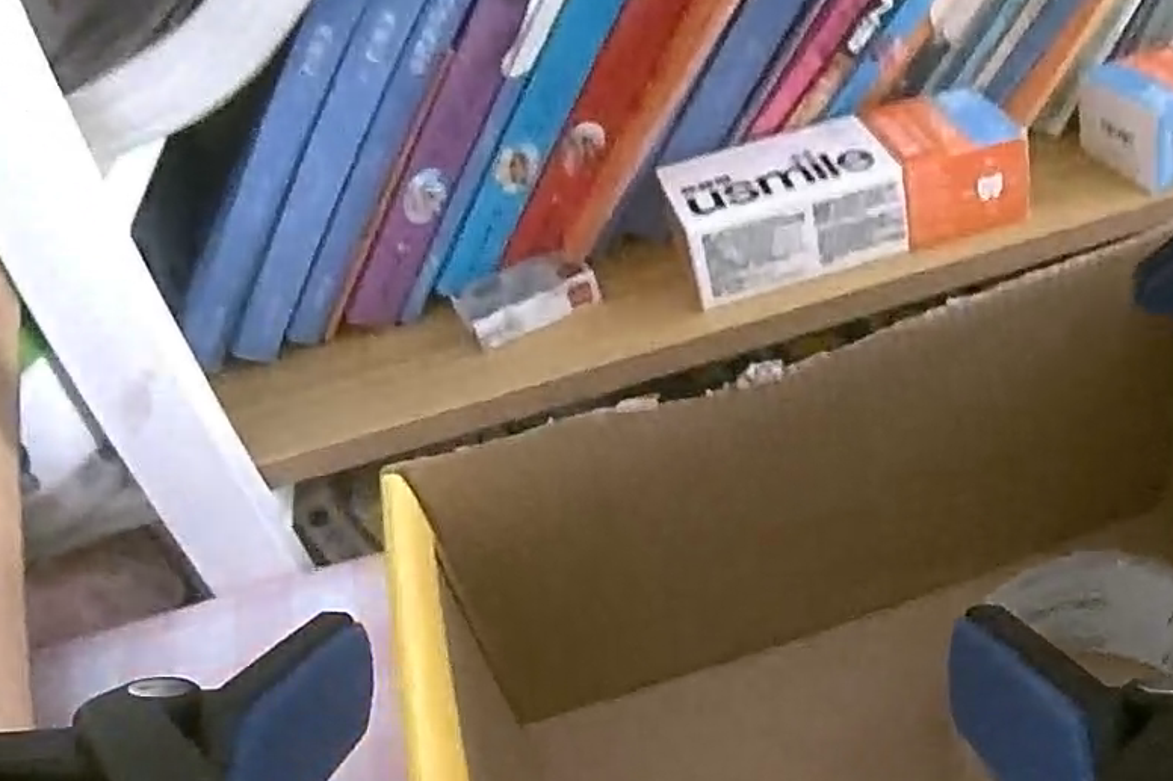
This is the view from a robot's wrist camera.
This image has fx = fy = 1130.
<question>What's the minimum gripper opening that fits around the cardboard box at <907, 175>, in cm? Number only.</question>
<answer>6.1</answer>
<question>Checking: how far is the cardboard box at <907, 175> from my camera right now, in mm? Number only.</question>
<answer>431</answer>
